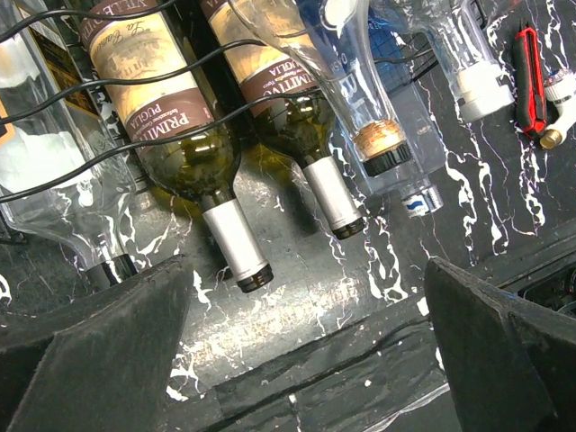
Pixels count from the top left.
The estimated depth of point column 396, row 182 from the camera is thirty-four centimetres.
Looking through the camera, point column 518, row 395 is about eight centimetres away.
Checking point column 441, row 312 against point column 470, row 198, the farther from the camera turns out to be point column 470, row 198.
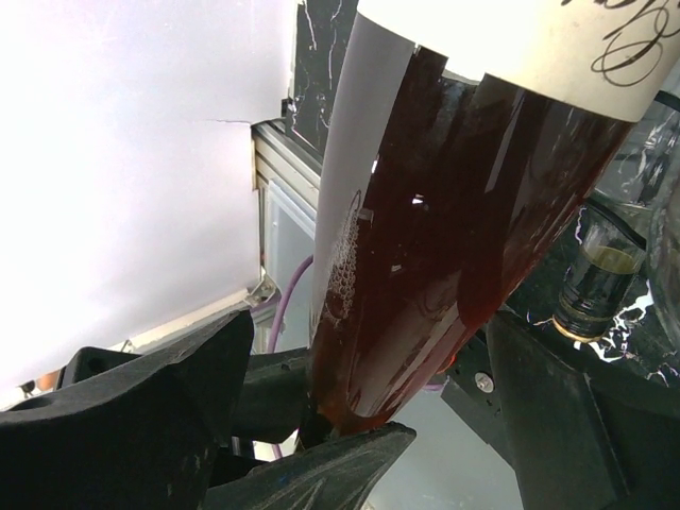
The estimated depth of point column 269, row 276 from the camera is seventy-three centimetres.
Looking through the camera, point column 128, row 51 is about forty-three centimetres away.
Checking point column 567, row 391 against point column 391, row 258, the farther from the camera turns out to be point column 391, row 258.
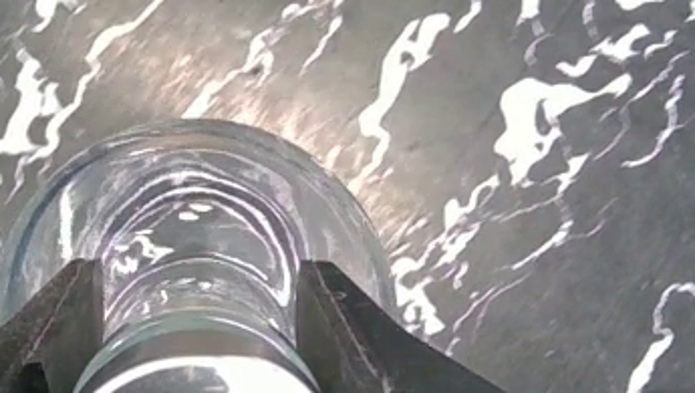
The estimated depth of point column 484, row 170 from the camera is thirty-four centimetres.
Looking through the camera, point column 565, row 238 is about thirty-five centimetres away.
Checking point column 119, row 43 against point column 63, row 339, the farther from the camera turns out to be point column 119, row 43.
